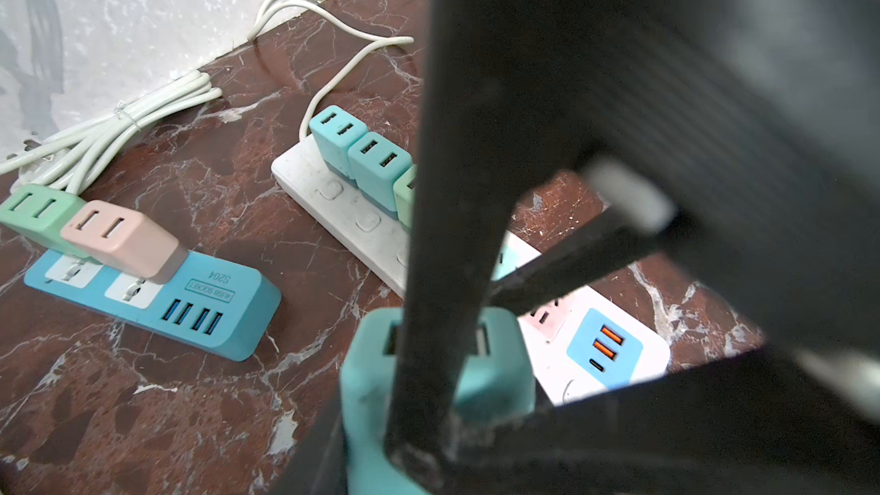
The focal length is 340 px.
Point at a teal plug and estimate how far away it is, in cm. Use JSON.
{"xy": [338, 129], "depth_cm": 23.6}
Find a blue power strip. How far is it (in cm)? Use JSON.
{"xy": [213, 308], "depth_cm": 21.4}
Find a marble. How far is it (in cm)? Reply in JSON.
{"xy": [105, 413], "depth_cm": 21.0}
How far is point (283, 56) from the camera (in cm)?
41.6
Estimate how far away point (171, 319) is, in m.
0.210
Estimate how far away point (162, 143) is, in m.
0.337
